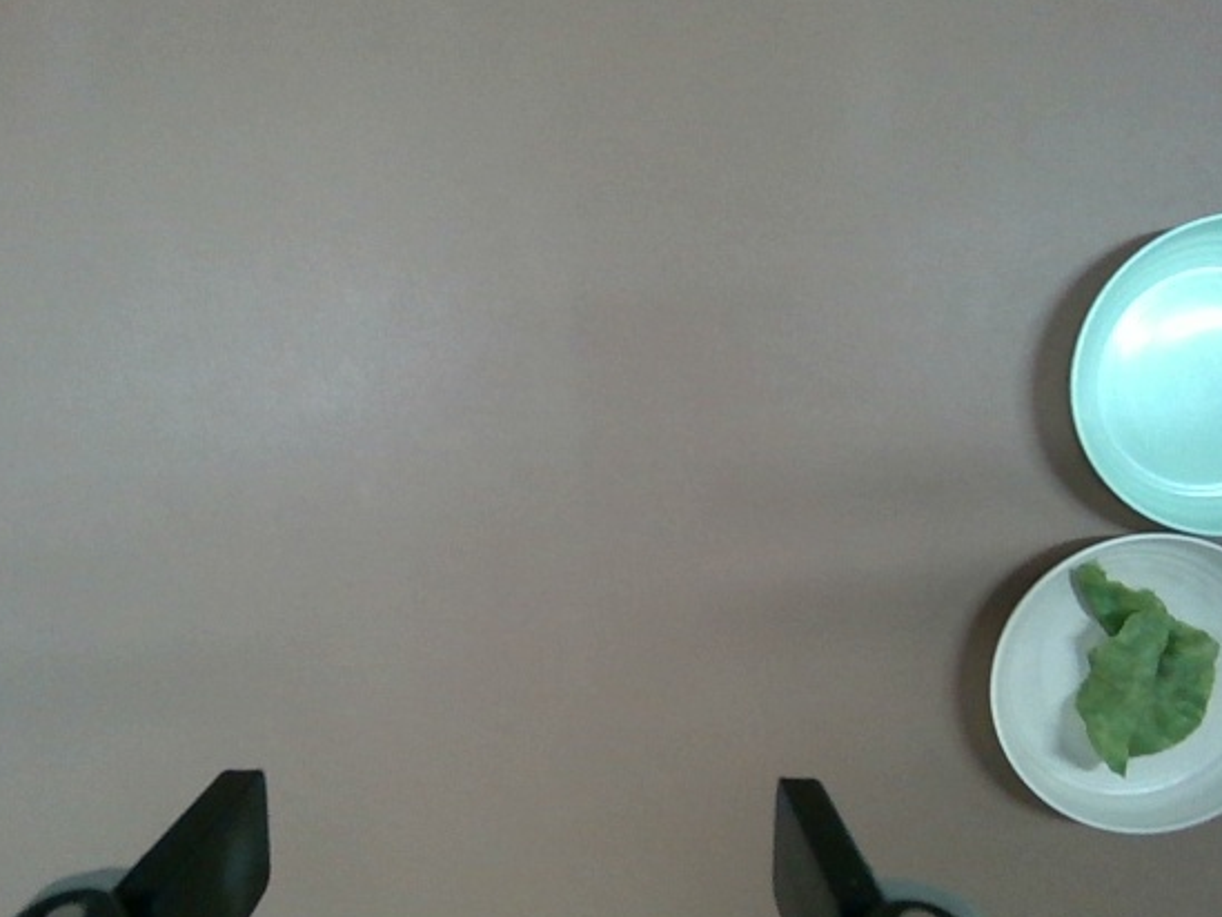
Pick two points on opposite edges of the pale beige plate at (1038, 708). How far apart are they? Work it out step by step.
Physical span ≈ 19.9 cm
Edge pixels: (1136, 535), (1136, 833)
Span in the image = 833 - 535 = 298 px
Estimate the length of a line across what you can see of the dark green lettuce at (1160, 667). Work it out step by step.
Physical span ≈ 7.7 cm
Edge pixels: (1086, 669), (1215, 666)
Span in the image = √((1215 - 1086)² + (669 - 666)²) = 129 px
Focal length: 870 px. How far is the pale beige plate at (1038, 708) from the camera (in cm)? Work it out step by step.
Distance from the camera = focal length × physical span / span in the image = 870 × 19.9 / 298 = 58.1 cm
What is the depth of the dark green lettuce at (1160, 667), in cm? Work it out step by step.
Distance from the camera = focal length × physical span / span in the image = 870 × 7.7 / 129 = 51.9 cm
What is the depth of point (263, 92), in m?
0.554
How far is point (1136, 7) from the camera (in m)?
0.529
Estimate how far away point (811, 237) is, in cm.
55.1
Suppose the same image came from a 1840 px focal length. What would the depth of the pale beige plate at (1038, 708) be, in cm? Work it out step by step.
Distance from the camera = focal length × physical span / span in the image = 1840 × 19.9 / 298 = 122.9 cm
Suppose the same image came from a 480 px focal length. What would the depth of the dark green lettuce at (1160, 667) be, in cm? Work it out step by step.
Distance from the camera = focal length × physical span / span in the image = 480 × 7.7 / 129 = 28.7 cm
